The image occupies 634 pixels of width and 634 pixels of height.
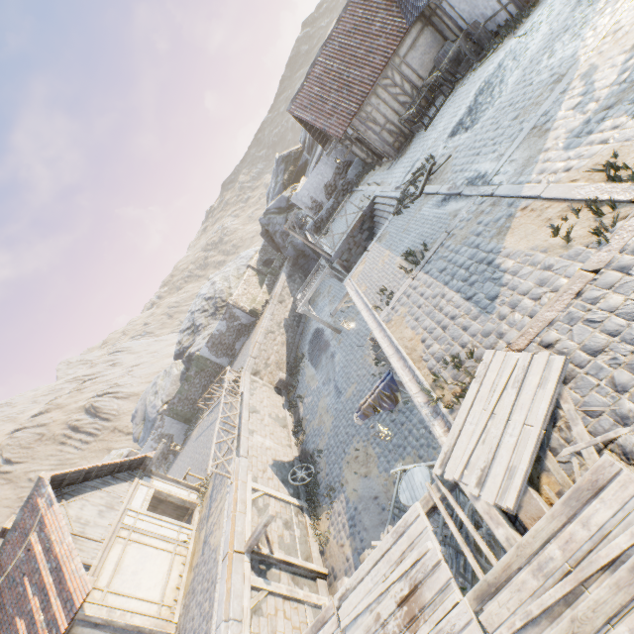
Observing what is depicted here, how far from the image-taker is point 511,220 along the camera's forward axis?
20.5 feet

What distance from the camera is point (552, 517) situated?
309 centimetres

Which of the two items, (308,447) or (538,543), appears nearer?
(538,543)

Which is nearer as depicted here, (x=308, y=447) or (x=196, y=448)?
(x=308, y=447)

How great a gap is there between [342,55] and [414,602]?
67.5 ft

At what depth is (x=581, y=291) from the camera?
14.1 ft

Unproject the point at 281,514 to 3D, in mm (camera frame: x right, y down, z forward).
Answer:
(-1314, 7384, 11844)

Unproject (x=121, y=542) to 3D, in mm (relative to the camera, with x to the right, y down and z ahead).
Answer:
(-7006, 8070, 11352)

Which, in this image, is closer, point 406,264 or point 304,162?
point 406,264

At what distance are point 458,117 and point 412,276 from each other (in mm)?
7589

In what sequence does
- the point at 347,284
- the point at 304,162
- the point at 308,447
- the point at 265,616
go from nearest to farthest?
the point at 265,616
the point at 347,284
the point at 308,447
the point at 304,162

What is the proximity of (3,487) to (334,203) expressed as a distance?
65.5 metres

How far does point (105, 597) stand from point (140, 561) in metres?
1.47

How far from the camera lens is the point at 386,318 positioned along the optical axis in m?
8.57

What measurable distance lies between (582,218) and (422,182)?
681 centimetres

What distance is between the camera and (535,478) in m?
3.63

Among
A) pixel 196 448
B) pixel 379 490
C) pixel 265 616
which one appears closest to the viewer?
pixel 265 616

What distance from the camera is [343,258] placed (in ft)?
57.8

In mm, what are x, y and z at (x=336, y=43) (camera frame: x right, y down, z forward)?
(992, -14068, 16281)

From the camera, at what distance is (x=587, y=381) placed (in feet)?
12.1

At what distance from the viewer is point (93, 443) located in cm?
4950

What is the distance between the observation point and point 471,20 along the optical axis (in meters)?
13.0

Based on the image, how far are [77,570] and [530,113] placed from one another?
17.2m
